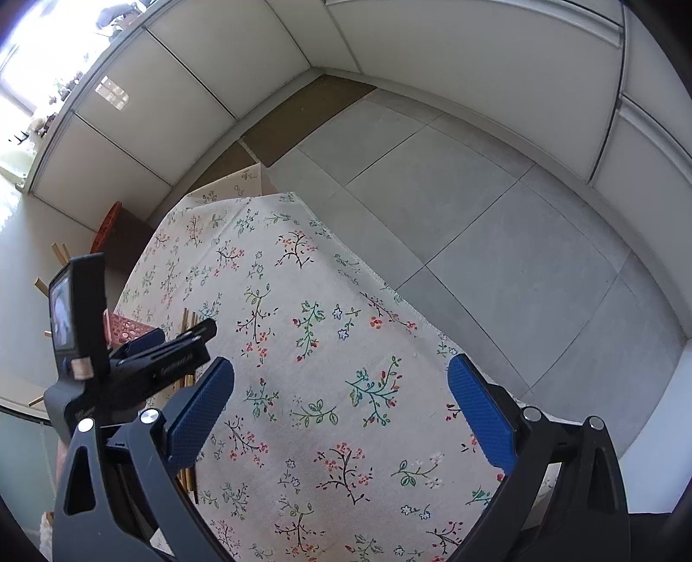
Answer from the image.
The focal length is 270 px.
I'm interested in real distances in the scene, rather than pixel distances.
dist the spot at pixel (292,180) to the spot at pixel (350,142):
8.1 inches
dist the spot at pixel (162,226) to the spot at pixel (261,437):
16.8 inches
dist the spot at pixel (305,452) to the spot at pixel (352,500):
2.3 inches
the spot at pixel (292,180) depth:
28.9 inches
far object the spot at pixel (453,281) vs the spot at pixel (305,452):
the spot at pixel (453,281)
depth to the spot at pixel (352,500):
6.5 inches
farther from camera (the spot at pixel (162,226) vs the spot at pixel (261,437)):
the spot at pixel (162,226)
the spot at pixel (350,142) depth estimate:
27.4 inches
